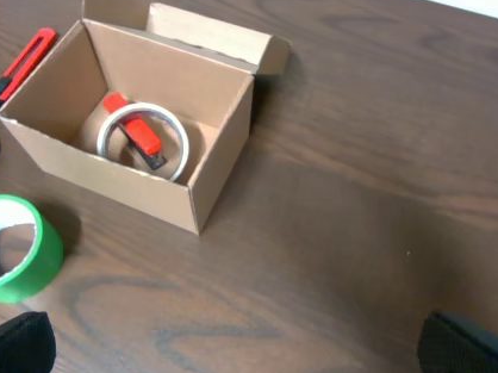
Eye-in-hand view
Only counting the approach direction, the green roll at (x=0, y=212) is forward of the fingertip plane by 26 centimetres.
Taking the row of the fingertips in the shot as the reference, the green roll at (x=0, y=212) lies above it.
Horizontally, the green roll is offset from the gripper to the left.
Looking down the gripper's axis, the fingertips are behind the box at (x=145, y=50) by 35 centimetres.
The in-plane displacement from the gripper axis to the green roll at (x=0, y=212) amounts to 23 centimetres left and 9 centimetres down.
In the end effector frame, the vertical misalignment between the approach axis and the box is 5 centimetres up.
